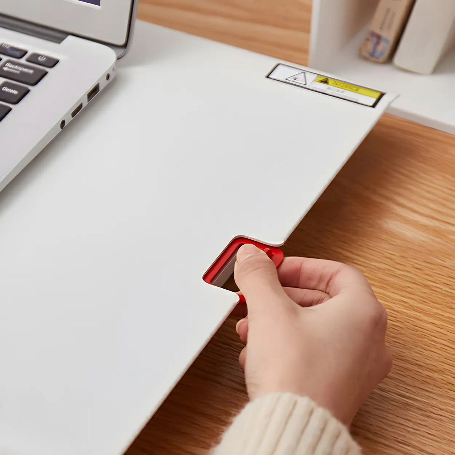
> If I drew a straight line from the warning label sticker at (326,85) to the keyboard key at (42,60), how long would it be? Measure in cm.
15.0 cm.
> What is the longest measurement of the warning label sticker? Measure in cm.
6.0 cm.
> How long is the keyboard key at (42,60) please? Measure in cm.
1.5 cm.
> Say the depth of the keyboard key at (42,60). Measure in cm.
45.1 cm.
